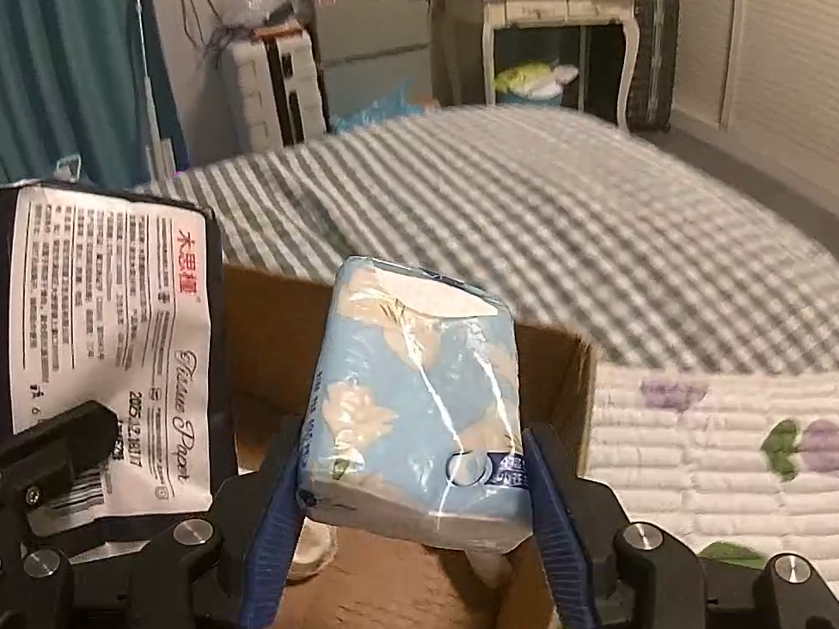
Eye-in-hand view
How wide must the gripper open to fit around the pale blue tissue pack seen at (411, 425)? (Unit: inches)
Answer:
It's about 1.8 in across.
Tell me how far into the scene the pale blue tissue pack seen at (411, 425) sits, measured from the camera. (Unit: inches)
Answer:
Depth: 4.3 in.
